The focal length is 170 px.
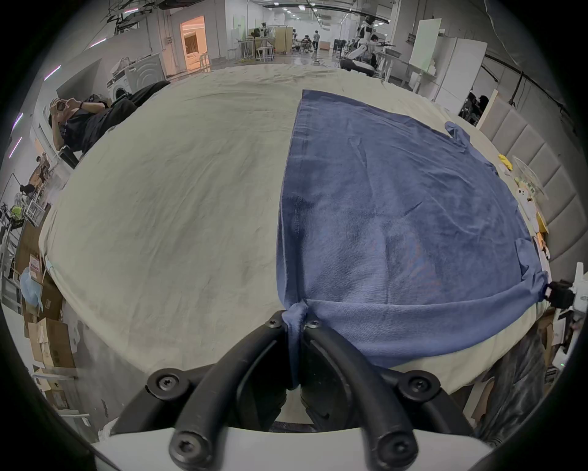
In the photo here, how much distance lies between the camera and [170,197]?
0.160 meters

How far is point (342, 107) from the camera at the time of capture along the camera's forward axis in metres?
0.273

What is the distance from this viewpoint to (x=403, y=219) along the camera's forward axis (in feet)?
0.506

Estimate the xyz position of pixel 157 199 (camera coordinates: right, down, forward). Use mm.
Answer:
(-159, -43, 160)

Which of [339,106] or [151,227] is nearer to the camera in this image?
[151,227]

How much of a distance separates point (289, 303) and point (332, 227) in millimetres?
71

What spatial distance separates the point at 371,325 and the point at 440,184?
0.781 feet

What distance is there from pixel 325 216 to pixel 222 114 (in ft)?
0.929

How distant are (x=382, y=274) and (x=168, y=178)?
255mm

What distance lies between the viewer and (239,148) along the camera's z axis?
0.200 m

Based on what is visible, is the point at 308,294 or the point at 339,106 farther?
the point at 339,106

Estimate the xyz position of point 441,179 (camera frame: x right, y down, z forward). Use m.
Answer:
(0.235, -0.091, 0.204)

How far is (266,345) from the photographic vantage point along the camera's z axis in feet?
0.228

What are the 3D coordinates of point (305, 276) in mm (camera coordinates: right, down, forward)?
(8, 29, 126)

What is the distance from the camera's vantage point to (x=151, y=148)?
0.701 feet

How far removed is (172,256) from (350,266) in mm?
151

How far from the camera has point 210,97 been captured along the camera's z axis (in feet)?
1.035

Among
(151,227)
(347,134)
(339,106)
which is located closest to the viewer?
(151,227)

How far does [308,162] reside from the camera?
0.187 m

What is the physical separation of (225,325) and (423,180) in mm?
280

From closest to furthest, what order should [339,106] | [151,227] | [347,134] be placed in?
[151,227]
[347,134]
[339,106]

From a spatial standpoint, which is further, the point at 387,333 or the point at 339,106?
the point at 339,106

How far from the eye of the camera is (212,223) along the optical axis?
146mm
